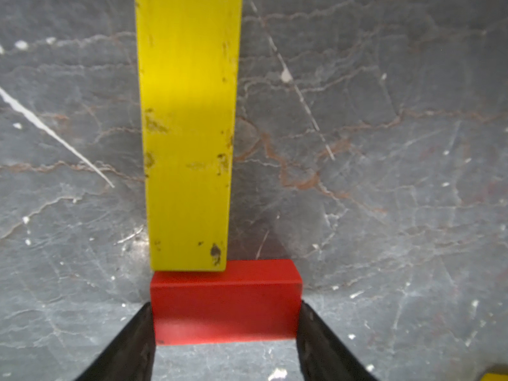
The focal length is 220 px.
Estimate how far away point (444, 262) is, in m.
0.10
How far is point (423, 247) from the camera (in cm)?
9.9
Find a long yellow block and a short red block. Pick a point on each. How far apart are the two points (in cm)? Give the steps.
Long yellow block: at (188, 131), depth ≈ 6.4 cm
Short red block: at (225, 303), depth ≈ 8.2 cm
Offset in the image plane ≈ 5.7 cm
Depth offset = 8.2 − 6.4 = 1.8 cm
Distance = √(offset in the image plane² + depth offset²) = √(5.7² + 1.8²) = 6.0 cm
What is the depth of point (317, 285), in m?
0.10
